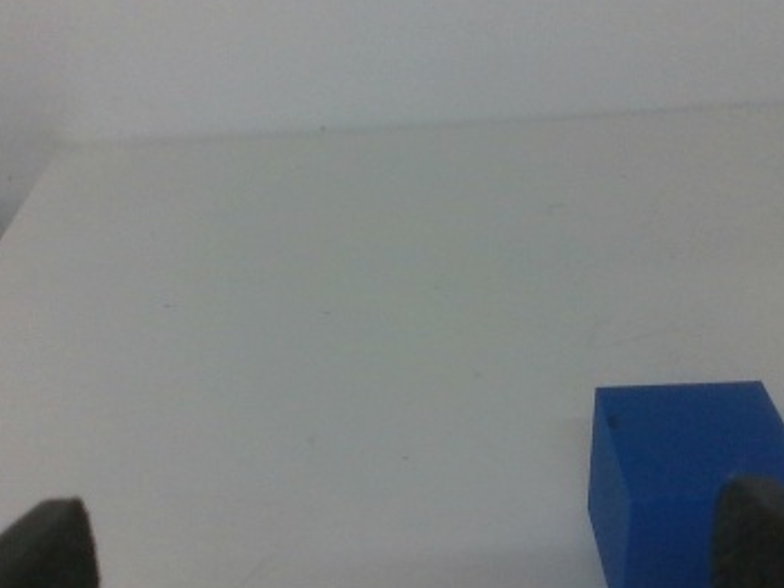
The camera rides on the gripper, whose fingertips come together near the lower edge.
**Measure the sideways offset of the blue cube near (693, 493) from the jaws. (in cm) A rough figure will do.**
right: 8 centimetres

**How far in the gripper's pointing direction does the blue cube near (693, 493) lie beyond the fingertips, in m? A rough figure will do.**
about 0.13 metres

